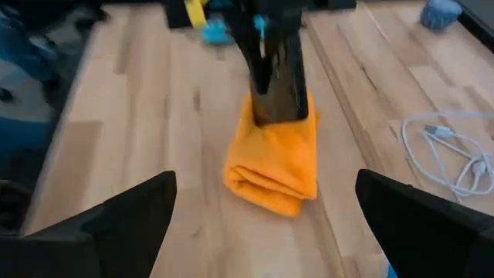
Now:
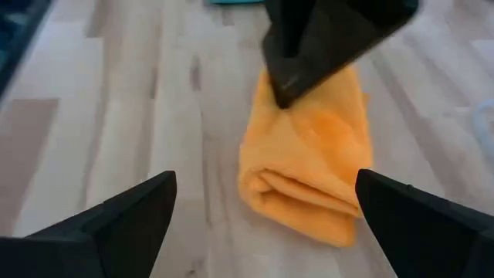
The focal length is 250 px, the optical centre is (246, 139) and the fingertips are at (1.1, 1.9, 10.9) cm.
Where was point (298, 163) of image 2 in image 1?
[262, 162]
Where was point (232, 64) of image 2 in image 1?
[224, 91]
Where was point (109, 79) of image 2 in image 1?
[134, 105]
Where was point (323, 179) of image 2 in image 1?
[279, 172]
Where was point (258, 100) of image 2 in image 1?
[242, 120]
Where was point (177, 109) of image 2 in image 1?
[184, 126]
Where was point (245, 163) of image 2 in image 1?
[229, 161]
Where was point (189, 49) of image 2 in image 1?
[191, 81]
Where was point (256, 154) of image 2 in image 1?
[236, 156]
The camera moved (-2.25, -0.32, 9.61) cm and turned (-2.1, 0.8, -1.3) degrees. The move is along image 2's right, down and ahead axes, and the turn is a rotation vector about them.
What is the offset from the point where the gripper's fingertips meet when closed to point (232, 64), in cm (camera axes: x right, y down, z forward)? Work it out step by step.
In image 1: (224, 91)
Lens distortion: small
Without the rotation = (224, 91) rotated by (2.1, -0.8, 1.3) degrees = (222, 81)
Disparity in y = 81 - 64 = 17 px
Pixels from centre = 81 - 139 = -58 px
Depth = (focal length * move down - pixels from centre * move ahead) / disparity = (250 * (-0.32) - (-58) * 9.61) / 17 = (-80 - (-557.38)) / 17 = 477.38 / 17 = 28.1 cm
Right of the camera = (x - centre x) * depth / focal length = (232 - 246) * 28.1 / 250 = -1.6 cm
Down from the camera = (y - centre y) * depth / focal length = (64 - 139) * 28.1 / 250 = -8.4 cm
From the fingertips = (right, down, depth) - fingertips = (-1.6, -8.4, 28.1) - (1.1, 1.9, 10.9) = (-2.7, -10.3, 17.2) cm
Between the fingers? no
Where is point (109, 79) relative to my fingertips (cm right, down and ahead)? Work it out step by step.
In image 1: (134, 105)
Lens distortion: small
Without the rotation = (134, 105) rotated by (2.1, -0.8, 1.3) degrees = (130, 93)
Disparity in x = 130 - 109 = 21 px
Pixels from centre = 130 - 246 = -116 px
Depth = (focal length * move right - pixels from centre * move ahead) / disparity = (250 * (-2.25) - (-116) * 9.61) / 21 = (-562.5 - (-1114.76)) / 21 = 552.26 / 21 = 26.3 cm
Right of the camera: about -14.5 cm
Down from the camera: about -6.4 cm
From the fingertips = (right, down, depth) - fingertips = (-14.5, -6.4, 26.3) - (1.1, 1.9, 10.9) = (-15.6, -8.3, 15.4) cm
Between the fingers? no
